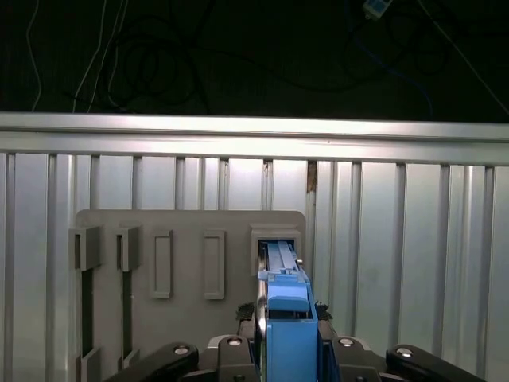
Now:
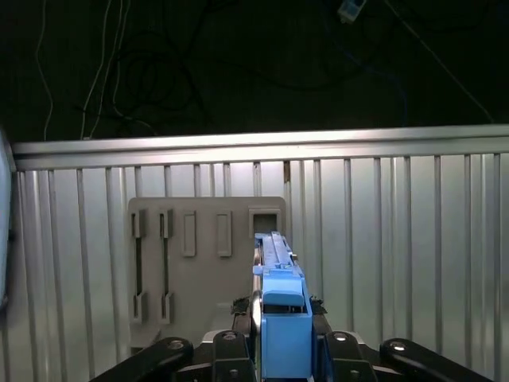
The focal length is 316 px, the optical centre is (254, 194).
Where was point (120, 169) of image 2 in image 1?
[70, 158]
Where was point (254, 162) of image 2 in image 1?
[265, 160]
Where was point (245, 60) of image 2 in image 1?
[256, 54]
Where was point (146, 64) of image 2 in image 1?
[147, 51]
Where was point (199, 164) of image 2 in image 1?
[184, 157]
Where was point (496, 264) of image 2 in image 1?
out of view
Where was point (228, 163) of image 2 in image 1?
[227, 159]
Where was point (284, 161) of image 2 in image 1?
[308, 160]
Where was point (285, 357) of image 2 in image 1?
moved
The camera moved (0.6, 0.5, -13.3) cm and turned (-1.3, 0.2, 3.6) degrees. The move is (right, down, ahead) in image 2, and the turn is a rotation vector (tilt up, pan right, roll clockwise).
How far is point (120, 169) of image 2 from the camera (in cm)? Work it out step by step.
In image 1: (70, 158)
Lens distortion: small
Without the rotation = (70, 158) rotated by (1.3, -0.2, -3.6) degrees = (66, 162)
Parallax in x = 66 − 120 = -54 px
Pixels from centre = 66 − 254 = -188 px
Depth = (focal length × move right − pixels from centre × move ahead) ÷ parallax = (316 × 0.6 − (-188) × (-13.3)) ÷ (-54) = (189.6 − 2500.4) ÷ (-54) = -2310.8 ÷ (-54) = 42.8 cm
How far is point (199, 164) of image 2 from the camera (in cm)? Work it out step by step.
In image 1: (184, 157)
Lens distortion: small
Without the rotation = (184, 157) rotated by (1.3, -0.2, -3.6) degrees = (180, 154)
Parallax in x = 180 − 199 = -19 px
Pixels from centre = 180 − 254 = -74 px
Depth = (focal length × move right − pixels from centre × move ahead) ÷ parallax = (316 × 0.6 − (-74) × (-13.3)) ÷ (-19) = (189.6 − 984.2) ÷ (-19) = -794.6 ÷ (-19) = 41.8 cm
